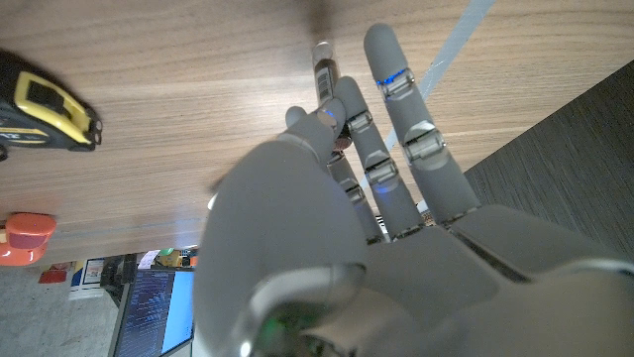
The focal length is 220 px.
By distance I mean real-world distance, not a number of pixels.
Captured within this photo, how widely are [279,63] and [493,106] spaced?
259mm

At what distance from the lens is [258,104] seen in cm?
20.9

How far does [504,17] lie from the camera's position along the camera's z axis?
0.164 meters

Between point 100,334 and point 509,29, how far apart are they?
6.134 feet

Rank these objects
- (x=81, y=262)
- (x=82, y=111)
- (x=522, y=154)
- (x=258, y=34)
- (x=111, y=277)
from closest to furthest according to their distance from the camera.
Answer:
1. (x=258, y=34)
2. (x=82, y=111)
3. (x=111, y=277)
4. (x=81, y=262)
5. (x=522, y=154)

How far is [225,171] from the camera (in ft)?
1.028

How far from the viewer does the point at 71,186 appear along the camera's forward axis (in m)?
0.295

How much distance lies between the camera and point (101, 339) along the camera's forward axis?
1.191 metres

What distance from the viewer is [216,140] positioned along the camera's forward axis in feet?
0.814

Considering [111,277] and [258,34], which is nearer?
[258,34]

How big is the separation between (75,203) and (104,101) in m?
0.266

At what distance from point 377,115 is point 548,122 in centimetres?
123.6

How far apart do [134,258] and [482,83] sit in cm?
102.7

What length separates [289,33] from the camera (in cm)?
15.3

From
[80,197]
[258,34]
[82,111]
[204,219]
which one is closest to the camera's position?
[258,34]

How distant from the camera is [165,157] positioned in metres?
0.264

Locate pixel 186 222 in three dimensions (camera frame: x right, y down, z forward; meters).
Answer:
(-0.300, 0.069, 0.502)

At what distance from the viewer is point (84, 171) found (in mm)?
265

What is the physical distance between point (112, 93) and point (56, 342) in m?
1.462

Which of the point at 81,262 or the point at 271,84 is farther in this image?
the point at 81,262

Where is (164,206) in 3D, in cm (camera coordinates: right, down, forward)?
(-27.8, 2.9, 39.9)

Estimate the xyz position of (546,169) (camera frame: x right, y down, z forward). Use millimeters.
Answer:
(1011, -83, 973)

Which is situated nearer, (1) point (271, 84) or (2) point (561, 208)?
(1) point (271, 84)
